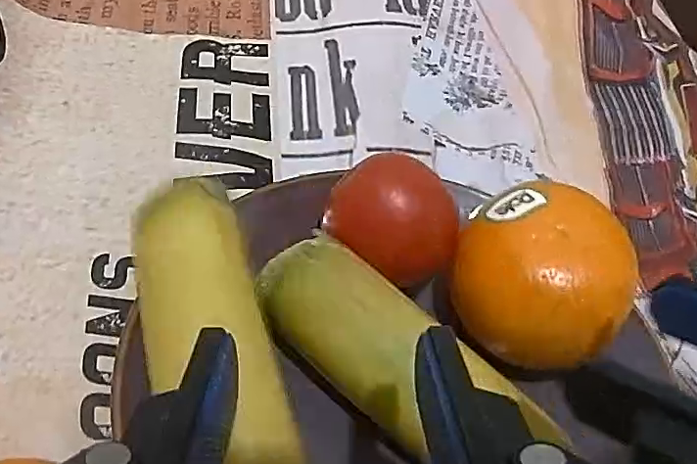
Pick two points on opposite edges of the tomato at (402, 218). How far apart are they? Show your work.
True span: about 4.5 cm
Edge pixels: (345, 175), (451, 256)
Span in pixels = sqrt((451 - 345)^2 + (256 - 175)^2) = 133 px
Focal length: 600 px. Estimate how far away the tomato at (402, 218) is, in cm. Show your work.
Distance from the camera = focal length * true span / span in pixels = 600 * 4.5 / 133 = 20.3 cm
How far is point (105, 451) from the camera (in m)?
0.077
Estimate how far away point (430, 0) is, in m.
0.318
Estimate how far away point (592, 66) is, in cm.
31.7
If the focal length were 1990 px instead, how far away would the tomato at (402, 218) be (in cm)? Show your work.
Distance from the camera = focal length * true span / span in pixels = 1990 * 4.5 / 133 = 67.3 cm
